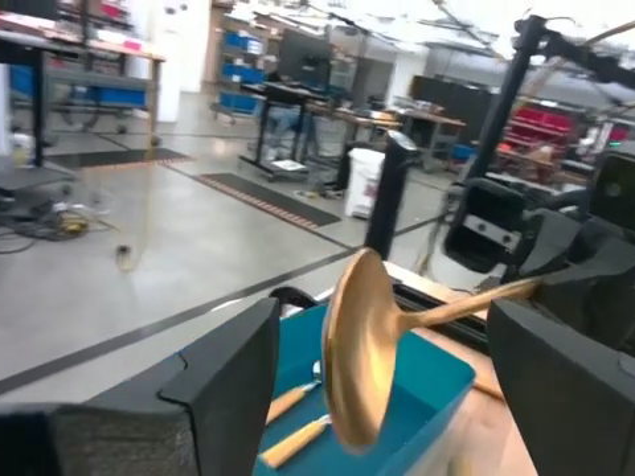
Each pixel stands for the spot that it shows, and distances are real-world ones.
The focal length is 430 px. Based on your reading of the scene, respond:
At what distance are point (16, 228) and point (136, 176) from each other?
4.649ft

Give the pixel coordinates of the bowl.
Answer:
(363, 347)

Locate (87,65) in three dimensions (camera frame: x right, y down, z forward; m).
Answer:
(-1.485, -1.121, 2.875)

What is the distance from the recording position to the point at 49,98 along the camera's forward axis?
3120 millimetres

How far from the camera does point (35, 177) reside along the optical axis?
3.015 m

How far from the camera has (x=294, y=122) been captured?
16.656 ft

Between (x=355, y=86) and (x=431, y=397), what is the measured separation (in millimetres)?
5290

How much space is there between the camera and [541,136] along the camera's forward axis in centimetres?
447.6

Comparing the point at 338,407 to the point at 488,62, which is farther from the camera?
the point at 488,62

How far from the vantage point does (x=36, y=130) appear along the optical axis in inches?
121.29

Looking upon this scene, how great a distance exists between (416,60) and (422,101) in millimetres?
493

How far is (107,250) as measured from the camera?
2531 millimetres

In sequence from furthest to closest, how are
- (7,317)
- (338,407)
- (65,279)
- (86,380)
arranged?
(65,279) → (7,317) → (86,380) → (338,407)

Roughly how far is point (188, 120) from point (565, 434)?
6430mm

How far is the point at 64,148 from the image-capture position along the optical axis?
12.193 feet

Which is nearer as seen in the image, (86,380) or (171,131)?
(86,380)

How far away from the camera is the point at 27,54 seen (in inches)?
111.27

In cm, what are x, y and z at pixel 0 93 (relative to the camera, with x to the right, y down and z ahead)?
(-213.9, -98.1, 303.4)
